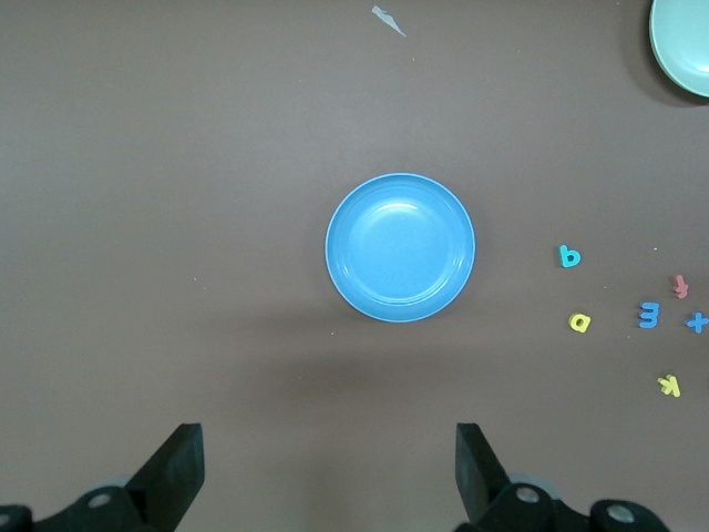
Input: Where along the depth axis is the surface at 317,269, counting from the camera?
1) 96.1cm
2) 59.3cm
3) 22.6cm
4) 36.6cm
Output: 2)
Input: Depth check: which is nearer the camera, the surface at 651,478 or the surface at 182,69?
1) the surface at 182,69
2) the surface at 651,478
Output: 1)
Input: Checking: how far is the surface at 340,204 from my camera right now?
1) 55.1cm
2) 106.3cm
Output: 1)
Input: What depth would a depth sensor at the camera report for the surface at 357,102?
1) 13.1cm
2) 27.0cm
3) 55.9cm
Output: 3)
